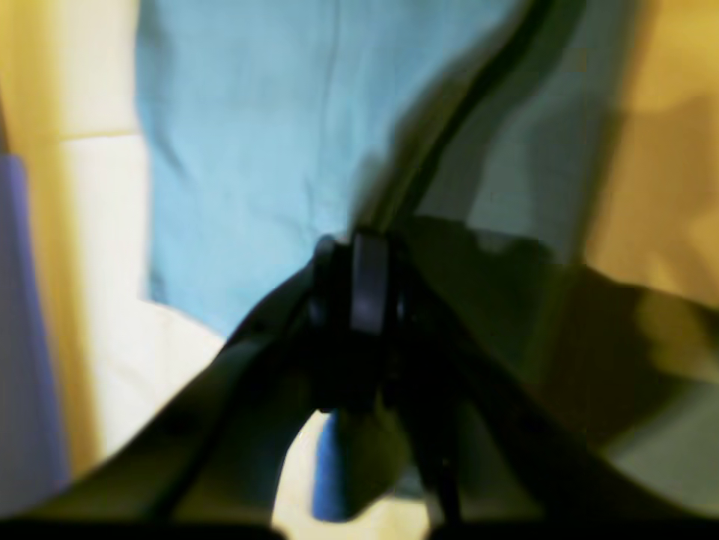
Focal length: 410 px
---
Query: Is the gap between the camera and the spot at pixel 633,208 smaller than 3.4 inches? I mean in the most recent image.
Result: No
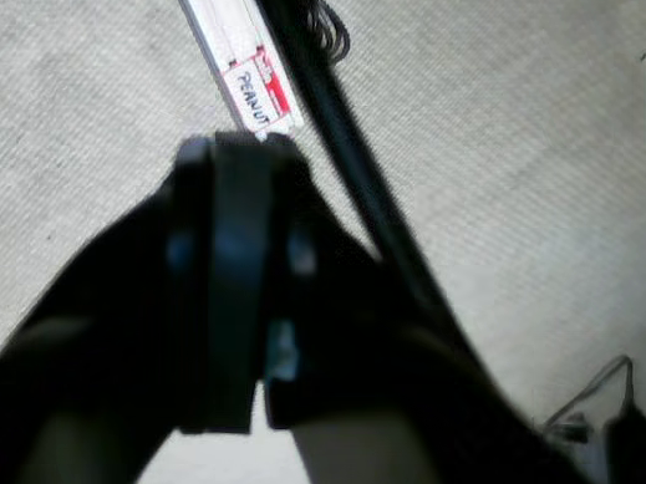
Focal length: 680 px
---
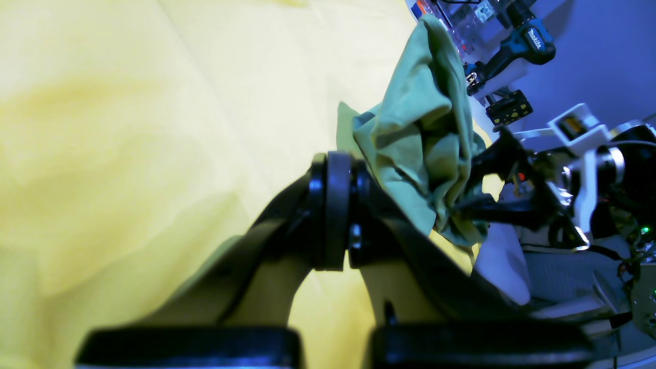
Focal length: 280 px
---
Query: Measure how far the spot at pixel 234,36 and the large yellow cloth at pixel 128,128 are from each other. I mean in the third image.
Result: 5.2 inches
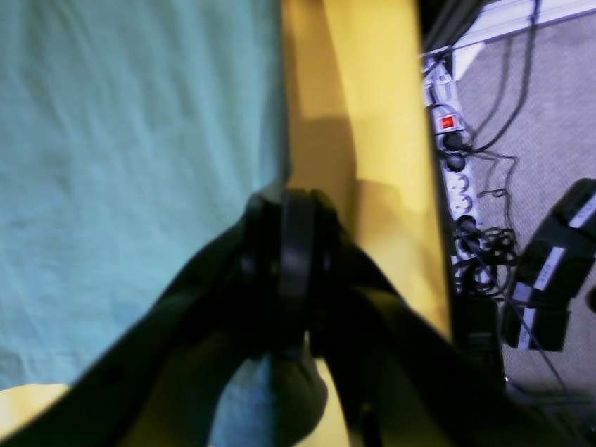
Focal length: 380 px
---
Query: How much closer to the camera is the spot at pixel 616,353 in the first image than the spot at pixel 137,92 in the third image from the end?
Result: 19.9 inches
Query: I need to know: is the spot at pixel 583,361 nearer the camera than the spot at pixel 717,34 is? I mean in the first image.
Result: No
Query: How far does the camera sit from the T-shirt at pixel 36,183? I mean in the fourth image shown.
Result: 7.5 inches
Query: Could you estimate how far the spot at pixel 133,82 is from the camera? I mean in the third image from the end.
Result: 25.0 inches
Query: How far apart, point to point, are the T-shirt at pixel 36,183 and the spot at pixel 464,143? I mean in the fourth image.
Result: 29.9 inches
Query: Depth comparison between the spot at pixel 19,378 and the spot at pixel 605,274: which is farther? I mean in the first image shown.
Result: The spot at pixel 19,378
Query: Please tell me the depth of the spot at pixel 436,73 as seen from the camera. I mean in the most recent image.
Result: 30.6 inches
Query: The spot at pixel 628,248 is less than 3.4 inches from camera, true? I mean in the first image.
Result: No
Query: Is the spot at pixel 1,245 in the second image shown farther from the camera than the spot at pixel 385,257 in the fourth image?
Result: Yes
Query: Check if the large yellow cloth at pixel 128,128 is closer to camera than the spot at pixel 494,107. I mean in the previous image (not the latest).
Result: Yes
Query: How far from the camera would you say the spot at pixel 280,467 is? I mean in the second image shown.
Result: 40.8 inches
